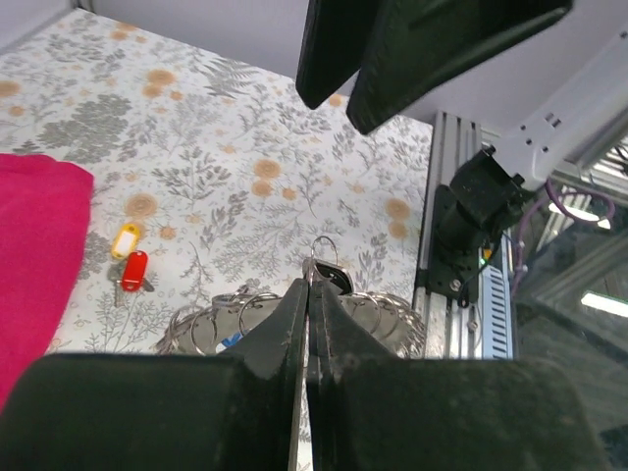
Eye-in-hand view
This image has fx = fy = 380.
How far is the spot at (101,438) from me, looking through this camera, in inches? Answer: 1.1
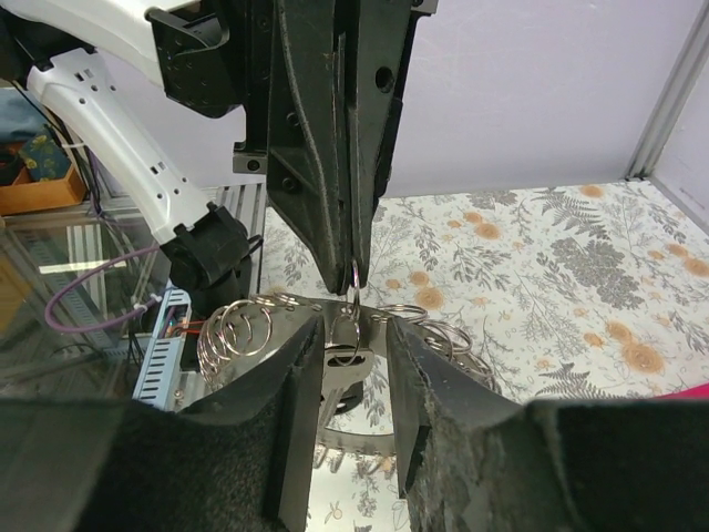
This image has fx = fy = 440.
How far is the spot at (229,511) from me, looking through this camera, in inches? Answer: 2.1
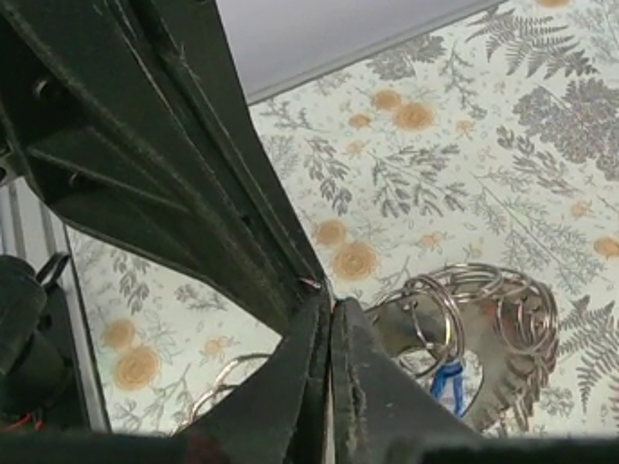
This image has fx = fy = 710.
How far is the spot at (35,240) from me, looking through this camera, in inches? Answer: 27.5
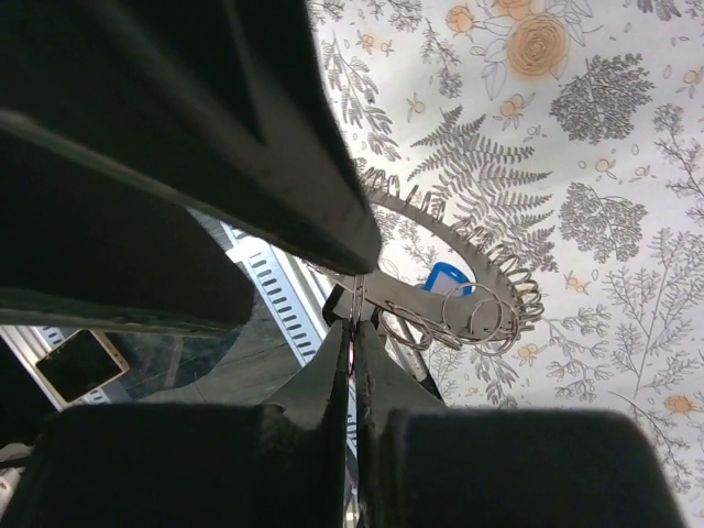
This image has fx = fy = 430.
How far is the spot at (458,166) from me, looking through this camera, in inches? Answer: 13.7
